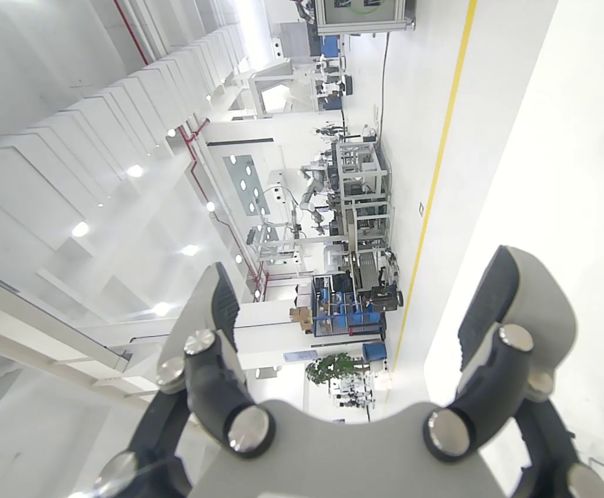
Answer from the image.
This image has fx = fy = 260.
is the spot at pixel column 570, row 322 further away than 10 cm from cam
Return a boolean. false
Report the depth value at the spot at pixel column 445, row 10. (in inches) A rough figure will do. 68 in, roughly.
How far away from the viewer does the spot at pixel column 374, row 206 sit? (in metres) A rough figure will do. 4.06 m from the camera.
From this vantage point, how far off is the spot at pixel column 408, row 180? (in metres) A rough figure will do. 3.01 m from the camera.
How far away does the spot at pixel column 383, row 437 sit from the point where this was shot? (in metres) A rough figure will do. Approximately 0.05 m.
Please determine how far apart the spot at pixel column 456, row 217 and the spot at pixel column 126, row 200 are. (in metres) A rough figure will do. Just about 4.80 m.
